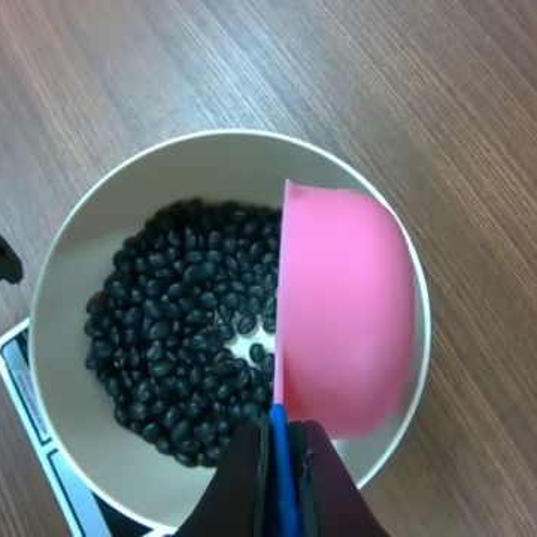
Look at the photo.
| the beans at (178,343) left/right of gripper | left |
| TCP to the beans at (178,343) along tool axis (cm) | 13 |
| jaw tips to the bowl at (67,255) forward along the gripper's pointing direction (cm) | 13 |
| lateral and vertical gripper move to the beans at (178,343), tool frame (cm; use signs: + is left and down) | [5, 7] |
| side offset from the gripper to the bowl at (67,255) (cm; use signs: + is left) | 10 |
